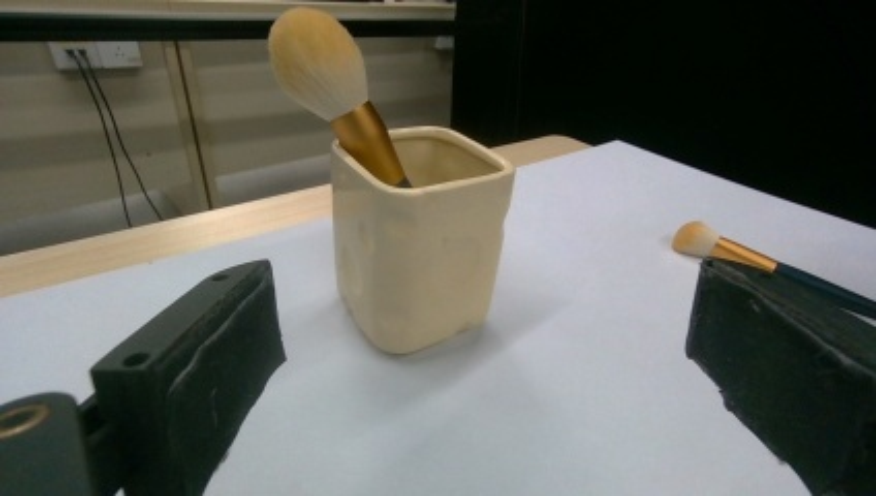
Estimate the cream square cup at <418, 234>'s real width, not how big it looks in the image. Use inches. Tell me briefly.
The real width of the cream square cup at <418, 234> is roughly 3.7 in.
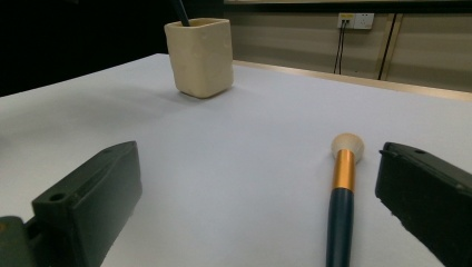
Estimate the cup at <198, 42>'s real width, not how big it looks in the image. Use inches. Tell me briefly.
The real width of the cup at <198, 42> is roughly 3.8 in.
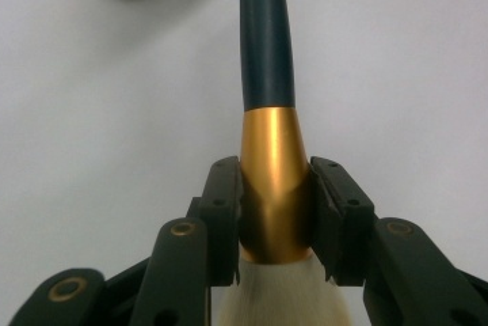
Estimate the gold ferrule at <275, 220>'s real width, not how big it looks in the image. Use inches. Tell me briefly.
The real width of the gold ferrule at <275, 220> is roughly 0.7 in.
